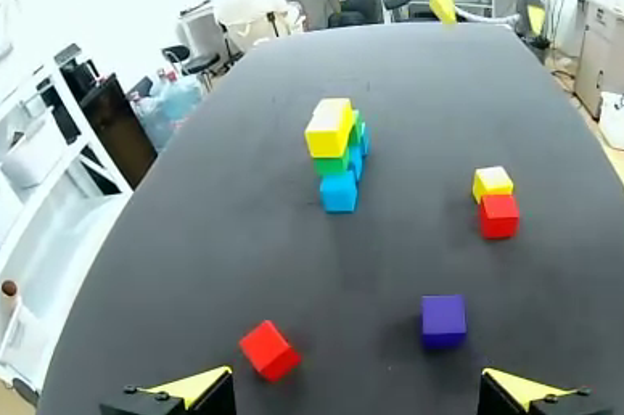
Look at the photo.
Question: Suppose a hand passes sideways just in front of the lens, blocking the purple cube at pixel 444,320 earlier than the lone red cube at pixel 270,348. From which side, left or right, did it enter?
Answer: Right.

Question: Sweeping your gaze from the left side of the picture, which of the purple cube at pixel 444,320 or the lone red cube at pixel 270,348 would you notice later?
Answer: The purple cube.

